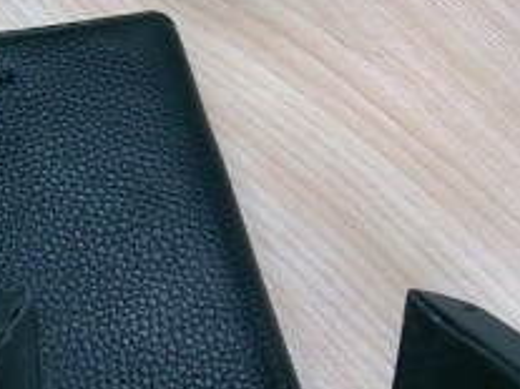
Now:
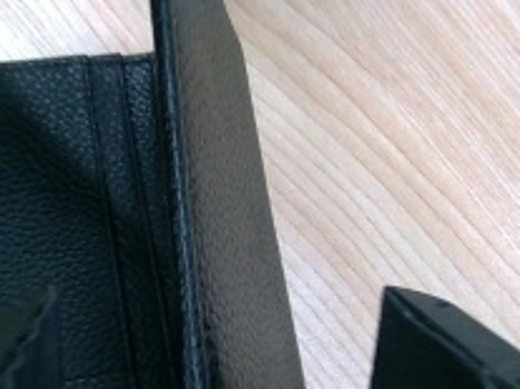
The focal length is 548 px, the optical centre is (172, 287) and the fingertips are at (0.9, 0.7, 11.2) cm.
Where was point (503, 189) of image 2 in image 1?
[501, 149]
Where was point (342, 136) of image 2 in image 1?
[333, 108]
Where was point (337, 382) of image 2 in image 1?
[354, 343]
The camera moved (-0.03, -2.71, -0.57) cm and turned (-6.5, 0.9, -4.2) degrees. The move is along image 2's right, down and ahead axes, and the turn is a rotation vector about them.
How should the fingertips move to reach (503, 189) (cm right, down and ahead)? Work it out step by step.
Same point in image 1: (501, 149)
Lens distortion: small
Without the rotation = (501, 149) rotated by (6.5, -0.9, 4.2) degrees = (512, 108)
Shift in y = 108 - 189 = -81 px
Pixels from centre = 108 - 287 = -179 px
Depth = (focal length · move down - pixels from centre · move ahead) / shift = (548 · (-2.71) - (-179) · (-0.57)) / (-81) = (-1485.08 - 102.03) / (-81) = -1587.11 / (-81) = 19.6 cm
Right of the camera ≈ 12.0 cm
Down from the camera ≈ -3.6 cm
Offset = (right, down, depth) - fingertips = (12.0, -3.6, 19.6) - (0.9, 0.7, 11.2) = (11.1, -4.3, 8.4) cm
Between the fingers? no
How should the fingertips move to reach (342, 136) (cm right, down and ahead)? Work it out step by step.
Same point in image 1: (333, 108)
Lens distortion: small
Without the rotation = (333, 108) rotated by (6.5, -0.9, 4.2) degrees = (346, 50)
Shift in y = 50 - 136 = -86 px
Pixels from centre = 50 - 287 = -237 px
Depth = (focal length · move down - pixels from centre · move ahead) / shift = (548 · (-2.71) - (-237) · (-0.57)) / (-86) = (-1485.08 - 135.09) / (-86) = -1620.17 / (-86) = 18.8 cm
Right of the camera = (x - centre x) · depth / focal length = (342 - 172) · 18.8 / 548 = 5.8 cm
Down from the camera = (y - centre y) · depth / focal length = (136 - 287) · 18.8 / 548 = -5.2 cm
Offset = (right, down, depth) - fingertips = (5.8, -5.2, 18.8) - (0.9, 0.7, 11.2) = (4.9, -5.9, 7.6) cm
Between the fingers? no
